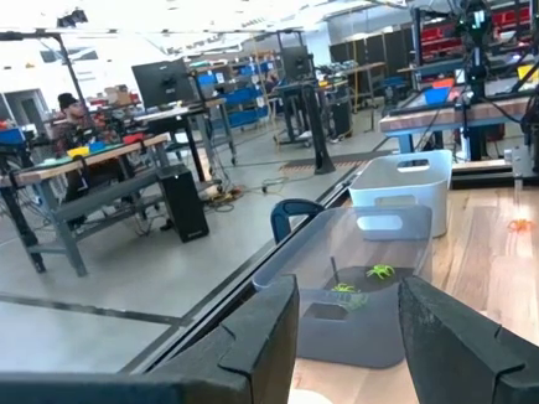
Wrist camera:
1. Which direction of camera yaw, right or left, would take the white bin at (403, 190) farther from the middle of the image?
left
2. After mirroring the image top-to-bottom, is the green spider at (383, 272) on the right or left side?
right
